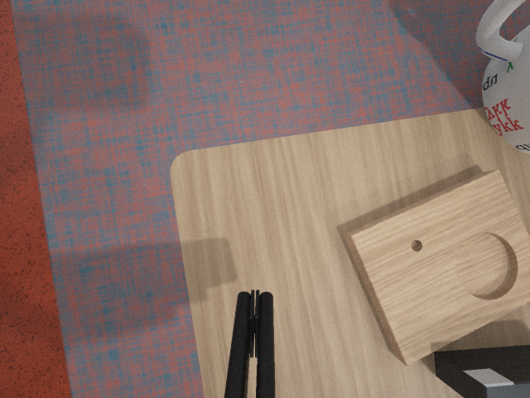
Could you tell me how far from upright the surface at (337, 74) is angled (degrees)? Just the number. 90
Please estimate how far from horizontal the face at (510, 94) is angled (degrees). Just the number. 84
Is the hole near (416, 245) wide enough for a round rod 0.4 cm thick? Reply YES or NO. YES
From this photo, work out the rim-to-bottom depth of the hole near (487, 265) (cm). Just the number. 0.5
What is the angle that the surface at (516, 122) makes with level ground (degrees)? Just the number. 84
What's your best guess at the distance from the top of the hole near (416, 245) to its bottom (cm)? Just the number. 0.4
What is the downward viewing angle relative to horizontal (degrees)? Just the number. 83
